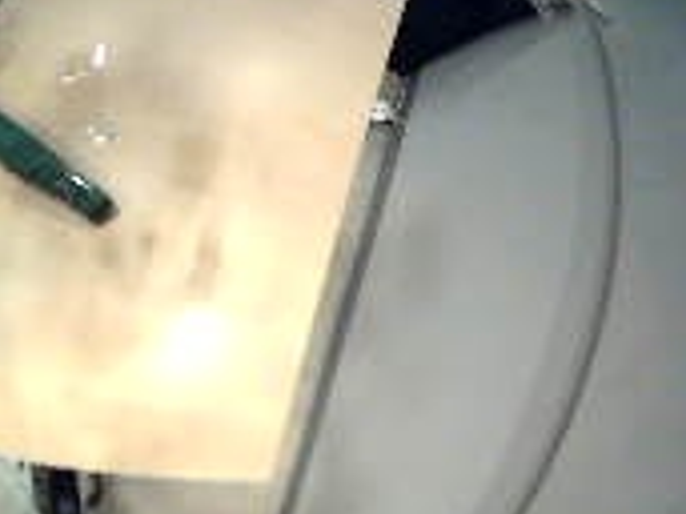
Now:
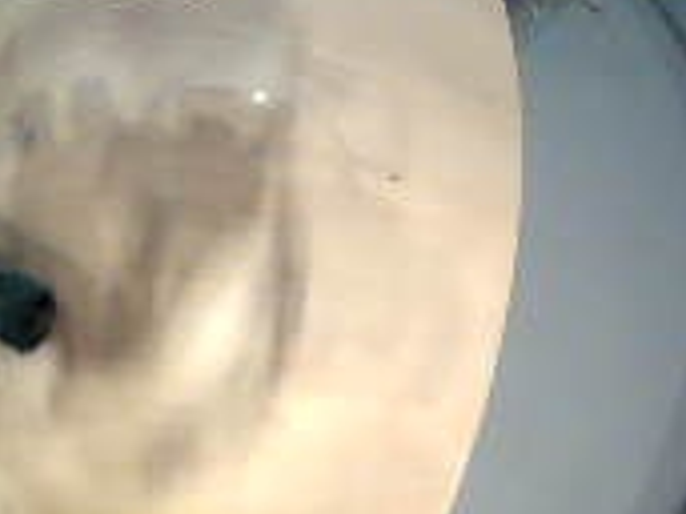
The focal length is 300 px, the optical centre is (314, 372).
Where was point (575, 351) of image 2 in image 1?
[455, 333]
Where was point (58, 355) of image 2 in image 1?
[104, 231]
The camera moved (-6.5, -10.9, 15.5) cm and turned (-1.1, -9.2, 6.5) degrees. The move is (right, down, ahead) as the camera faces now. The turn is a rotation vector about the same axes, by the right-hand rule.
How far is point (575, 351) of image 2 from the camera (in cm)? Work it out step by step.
Same point in image 1: (455, 333)
Lens distortion: too large to triangulate
Estimated depth ≈ 44.3 cm
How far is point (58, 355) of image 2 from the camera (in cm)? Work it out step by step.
Same point in image 1: (104, 231)
Lens distortion: too large to triangulate
Estimated depth ≈ 10.0 cm
